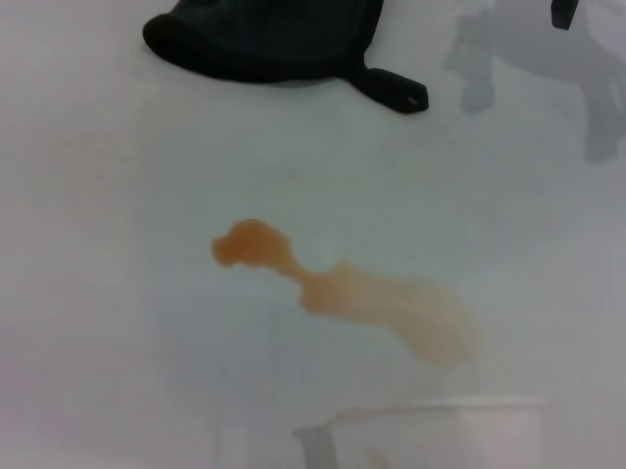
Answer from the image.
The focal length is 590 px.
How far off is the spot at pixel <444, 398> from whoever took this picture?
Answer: 240 mm
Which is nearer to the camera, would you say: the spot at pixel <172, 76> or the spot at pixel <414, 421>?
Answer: the spot at pixel <414, 421>
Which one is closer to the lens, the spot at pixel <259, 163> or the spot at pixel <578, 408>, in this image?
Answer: the spot at pixel <578, 408>
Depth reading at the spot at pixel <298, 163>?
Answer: 293 mm
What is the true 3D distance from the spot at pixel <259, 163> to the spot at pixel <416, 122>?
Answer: 84 mm
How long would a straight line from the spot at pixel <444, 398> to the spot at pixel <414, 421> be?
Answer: 16 mm
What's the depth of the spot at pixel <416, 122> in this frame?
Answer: 307 mm
